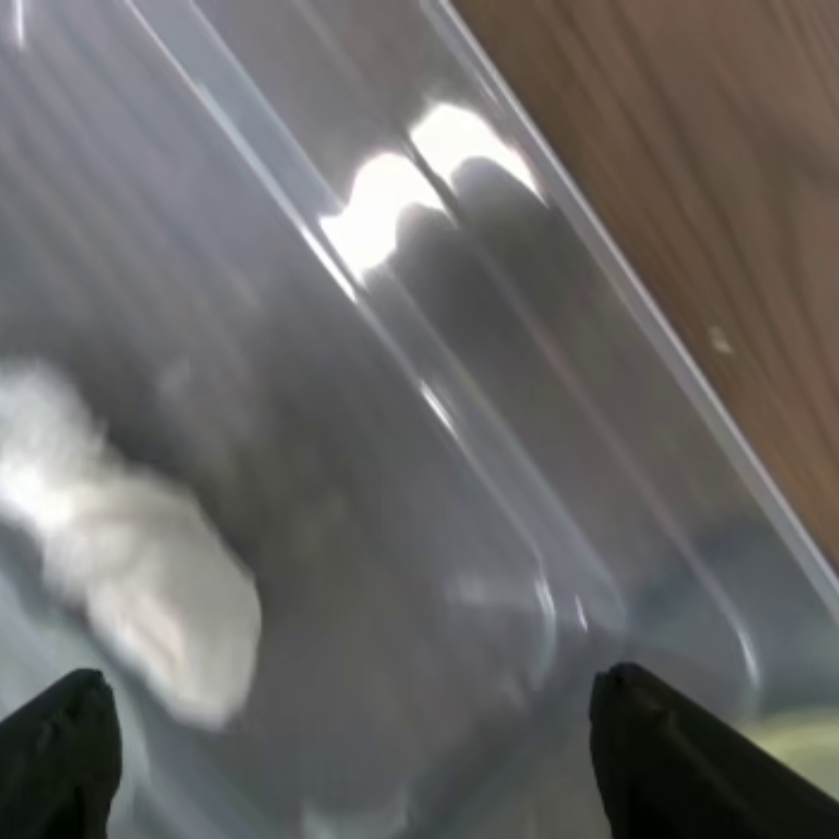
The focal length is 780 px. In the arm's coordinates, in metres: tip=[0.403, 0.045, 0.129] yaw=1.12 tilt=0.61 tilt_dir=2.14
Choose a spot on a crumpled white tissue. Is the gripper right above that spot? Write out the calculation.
Crumpled white tissue: pixel (116, 540)
Where the gripper would land: (209, 593)
Offset right in the picture: about -0.022 m
Offset up in the picture: about 0.013 m
Picture right, in the arm's axes = (cos(yaw), sin(yaw)) = (cos(1.12), sin(1.12)) = (0.436, 0.900)
Picture up, in the arm's axes = (-sin(yaw), cos(yaw)) = (-0.900, 0.436)
Move = offset right * picture right + offset up * picture up = -0.022 * (0.436, 0.900) + 0.013 * (-0.900, 0.436) = (-0.021, -0.014) m
Target = tip + move = (0.403, 0.045) + (-0.021, -0.014) = (0.382, 0.031) m
Length of the move = sqrt((-0.021)^2 + (-0.014)^2) = 0.025 m
Lined up (within 0.02 m)? 0.025 >= 0.02, so no
